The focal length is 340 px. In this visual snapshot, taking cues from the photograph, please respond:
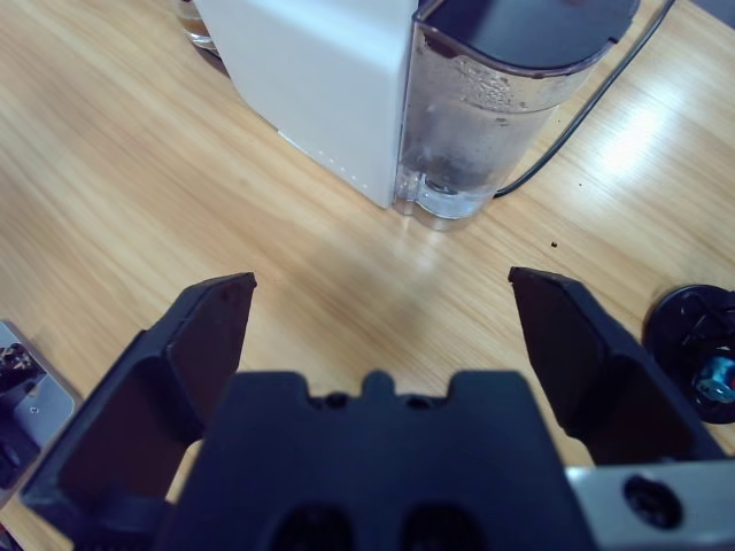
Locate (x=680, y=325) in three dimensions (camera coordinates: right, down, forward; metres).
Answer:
(0.240, 0.026, 0.266)

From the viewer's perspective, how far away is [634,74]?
1.081ft

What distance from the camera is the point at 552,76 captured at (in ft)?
0.435

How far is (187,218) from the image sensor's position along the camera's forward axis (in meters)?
0.290

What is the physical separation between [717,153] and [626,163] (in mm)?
97

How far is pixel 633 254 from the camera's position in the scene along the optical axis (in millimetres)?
290

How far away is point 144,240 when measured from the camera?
0.286m

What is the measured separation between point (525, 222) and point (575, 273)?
0.060 meters

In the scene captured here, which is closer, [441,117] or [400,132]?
[441,117]

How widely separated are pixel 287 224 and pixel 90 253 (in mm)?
166

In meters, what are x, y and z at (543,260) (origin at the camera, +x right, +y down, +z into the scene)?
(0.141, -0.027, 0.288)

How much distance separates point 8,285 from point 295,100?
0.284 metres

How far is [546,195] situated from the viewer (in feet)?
0.987

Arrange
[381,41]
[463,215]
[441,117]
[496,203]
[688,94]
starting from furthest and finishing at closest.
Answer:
[688,94]
[496,203]
[463,215]
[441,117]
[381,41]

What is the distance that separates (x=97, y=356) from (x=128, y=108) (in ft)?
0.745

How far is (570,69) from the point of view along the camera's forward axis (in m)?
0.131

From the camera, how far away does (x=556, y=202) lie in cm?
30.0

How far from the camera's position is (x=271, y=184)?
0.980ft

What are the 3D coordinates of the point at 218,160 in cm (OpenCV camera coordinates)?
(-14.1, -11.7, 30.3)

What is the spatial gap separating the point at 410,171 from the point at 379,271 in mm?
85

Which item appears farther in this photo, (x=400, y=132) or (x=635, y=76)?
(x=635, y=76)

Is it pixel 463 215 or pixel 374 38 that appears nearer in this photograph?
pixel 374 38

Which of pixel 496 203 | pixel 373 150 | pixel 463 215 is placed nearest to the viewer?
pixel 373 150
